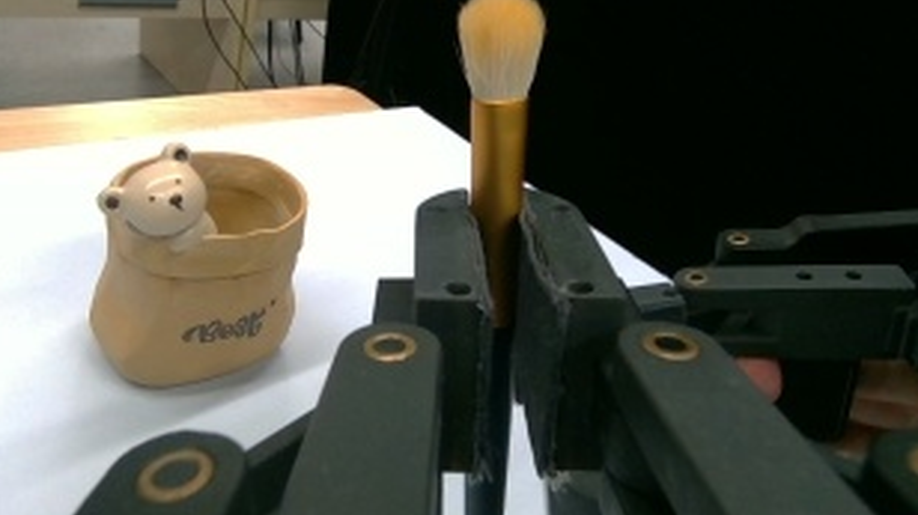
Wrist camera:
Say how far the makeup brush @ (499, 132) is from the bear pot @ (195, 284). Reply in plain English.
Just about 18.0 cm.

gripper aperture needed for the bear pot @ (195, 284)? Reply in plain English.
Approximately 7.3 cm.

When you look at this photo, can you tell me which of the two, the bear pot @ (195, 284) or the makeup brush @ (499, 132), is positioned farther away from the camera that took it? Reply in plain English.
The bear pot lies farther out.

